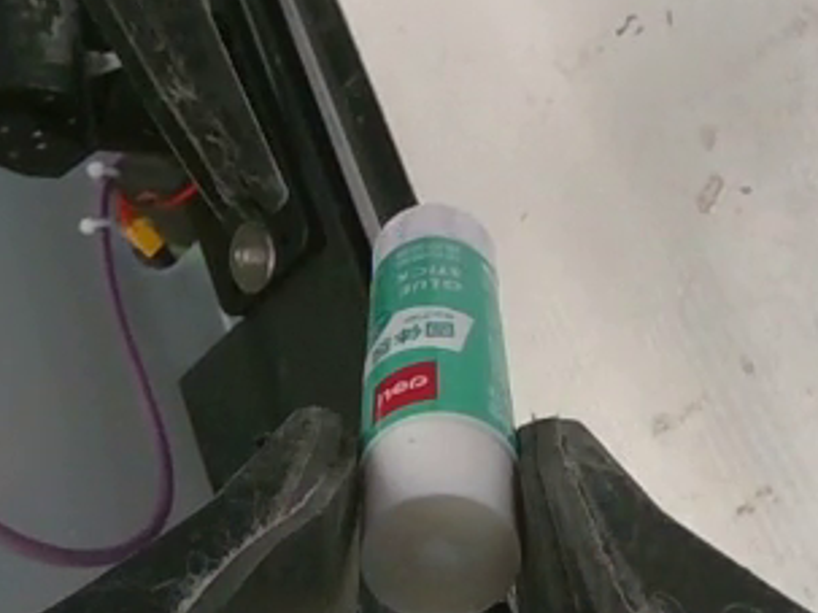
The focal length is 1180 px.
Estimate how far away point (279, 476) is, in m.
0.12
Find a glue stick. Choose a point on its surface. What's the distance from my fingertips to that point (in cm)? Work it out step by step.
Where the fingertips would meet: at (434, 444), depth ≈ 14.9 cm
Glue stick: at (438, 411), depth ≈ 13.4 cm
Forward = object depth - fingertip depth = 13.4 - 14.9 = -1.5 cm
Right of the fingertips ≈ 0.1 cm
Down from the fingertips ≈ -0.6 cm
Total distance = √(forward² + right² + down²) = √((-1.5)² + 0.1² + (-0.6)²) = 1.6 cm
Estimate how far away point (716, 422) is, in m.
0.35
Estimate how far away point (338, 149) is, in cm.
47.0
